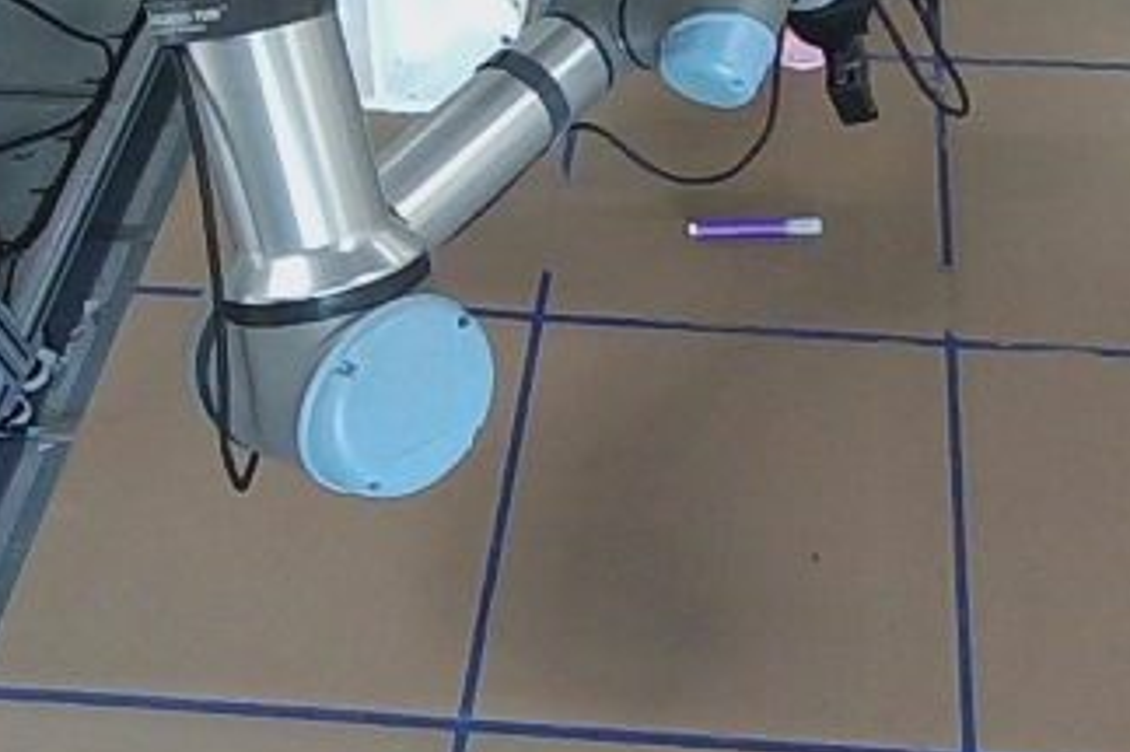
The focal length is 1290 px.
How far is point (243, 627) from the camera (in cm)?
107.5
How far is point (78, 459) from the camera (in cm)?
115.9
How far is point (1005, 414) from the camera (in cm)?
119.3
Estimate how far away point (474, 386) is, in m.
0.736
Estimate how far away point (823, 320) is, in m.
1.257
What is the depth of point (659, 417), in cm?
118.8
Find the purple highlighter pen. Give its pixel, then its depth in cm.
(778, 229), 131.4 cm
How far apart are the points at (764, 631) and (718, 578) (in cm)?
6.0
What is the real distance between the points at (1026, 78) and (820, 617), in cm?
70.3
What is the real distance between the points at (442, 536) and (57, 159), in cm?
164.9
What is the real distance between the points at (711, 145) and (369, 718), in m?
0.690
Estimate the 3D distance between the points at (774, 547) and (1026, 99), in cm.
63.1
